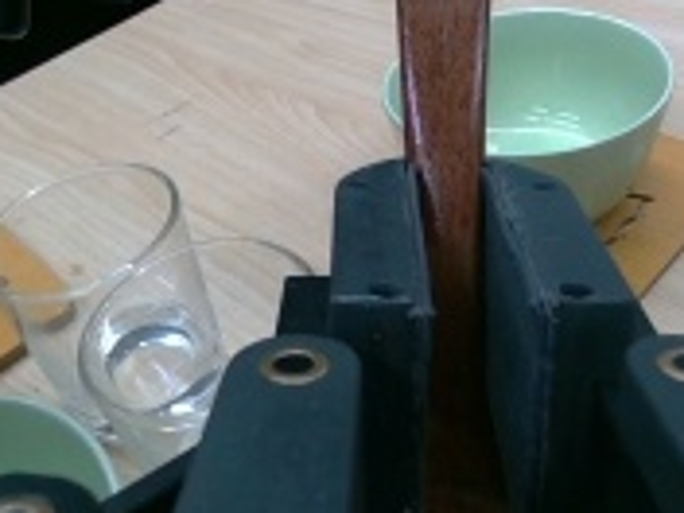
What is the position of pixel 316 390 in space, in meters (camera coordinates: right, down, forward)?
(-0.002, 0.010, 0.068)

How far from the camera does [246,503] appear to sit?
5.6 cm

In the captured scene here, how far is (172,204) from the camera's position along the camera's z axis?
0.299m

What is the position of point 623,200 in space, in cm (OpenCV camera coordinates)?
(12.8, -2.6, 37.6)

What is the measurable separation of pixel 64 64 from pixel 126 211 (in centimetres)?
31.7

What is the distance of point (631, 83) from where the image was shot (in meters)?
0.365

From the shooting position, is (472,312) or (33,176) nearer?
(472,312)

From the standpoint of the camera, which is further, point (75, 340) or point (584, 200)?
point (584, 200)

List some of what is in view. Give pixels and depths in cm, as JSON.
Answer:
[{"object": "spoon", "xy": [444, 44], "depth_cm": 9.1}]

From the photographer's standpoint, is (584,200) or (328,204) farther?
(328,204)

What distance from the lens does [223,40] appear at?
583 millimetres

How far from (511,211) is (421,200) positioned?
0.011m

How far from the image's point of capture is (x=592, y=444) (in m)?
0.078

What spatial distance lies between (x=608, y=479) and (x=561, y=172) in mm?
251

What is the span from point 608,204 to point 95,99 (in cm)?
35.1

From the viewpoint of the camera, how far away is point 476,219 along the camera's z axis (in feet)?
0.318

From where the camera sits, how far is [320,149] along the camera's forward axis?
1.505 ft

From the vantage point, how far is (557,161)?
308mm
